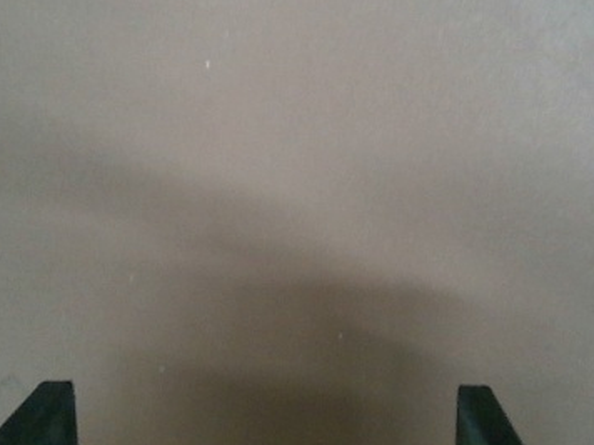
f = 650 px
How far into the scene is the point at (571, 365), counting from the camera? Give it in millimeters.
I'd estimate 291 millimetres.
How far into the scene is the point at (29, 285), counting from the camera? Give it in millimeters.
I'd estimate 283 millimetres.
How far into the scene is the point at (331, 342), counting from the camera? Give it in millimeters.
I'd estimate 289 millimetres.
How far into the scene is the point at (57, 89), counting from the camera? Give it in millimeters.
I'd estimate 253 millimetres.
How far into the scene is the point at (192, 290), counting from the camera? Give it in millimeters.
I'd estimate 282 millimetres.
